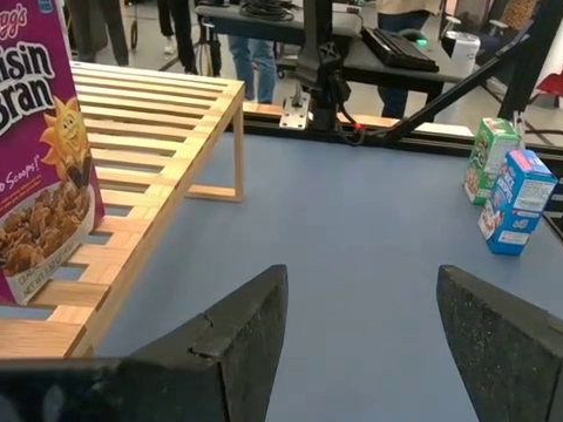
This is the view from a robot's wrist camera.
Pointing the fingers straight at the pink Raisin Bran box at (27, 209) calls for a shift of 0.136 metres to the left and 0.004 metres up.
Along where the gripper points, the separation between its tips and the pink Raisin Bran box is 0.051 metres.
